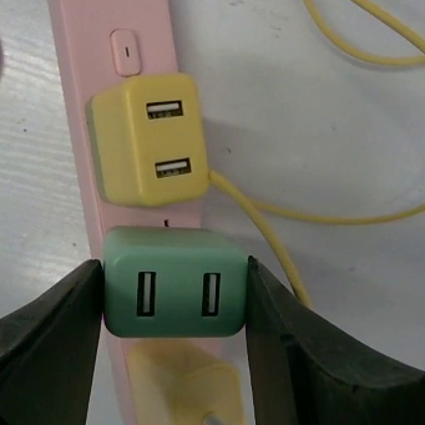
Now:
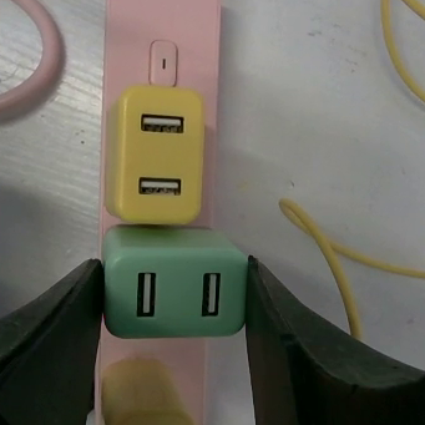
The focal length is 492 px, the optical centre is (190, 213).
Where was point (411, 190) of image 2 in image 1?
[343, 145]
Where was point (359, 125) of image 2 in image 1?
[288, 88]
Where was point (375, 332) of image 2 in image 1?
[321, 281]
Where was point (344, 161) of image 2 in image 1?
[277, 124]
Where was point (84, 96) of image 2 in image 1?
[21, 86]
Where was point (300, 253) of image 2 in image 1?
[244, 215]
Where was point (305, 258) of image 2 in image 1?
[249, 219]
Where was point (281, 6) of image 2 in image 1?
out of view
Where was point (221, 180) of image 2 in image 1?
hidden
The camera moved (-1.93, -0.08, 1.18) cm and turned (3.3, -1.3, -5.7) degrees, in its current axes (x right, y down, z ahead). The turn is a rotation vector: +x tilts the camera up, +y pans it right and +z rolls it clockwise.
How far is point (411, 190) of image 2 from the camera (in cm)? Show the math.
Match in image 1: (343, 145)
Lens distortion: small
Without the rotation = (343, 145) rotated by (-3.3, 1.3, 5.7) degrees = (359, 189)
Disparity in x = 359 - 411 = -52 px
Pixels from centre = 359 - 190 = 169 px
Depth = (focal length · move right - pixels from centre · move ahead) / disparity = (492 · (-1.93) - 169 · 1.18) / (-52) = (-949.56 - 199.42) / (-52) = -1148.98 / (-52) = 22.1 cm
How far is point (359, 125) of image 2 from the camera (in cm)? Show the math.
Match in image 1: (288, 88)
Lens distortion: small
Without the rotation = (288, 88) rotated by (-3.3, 1.3, 5.7) degrees = (309, 128)
Disparity in x = 309 - 359 = -50 px
Pixels from centre = 309 - 190 = 119 px
Depth = (focal length · move right - pixels from centre · move ahead) / disparity = (492 · (-1.93) - 119 · 1.18) / (-50) = (-949.56 - 140.42) / (-50) = -1089.98 / (-50) = 21.8 cm
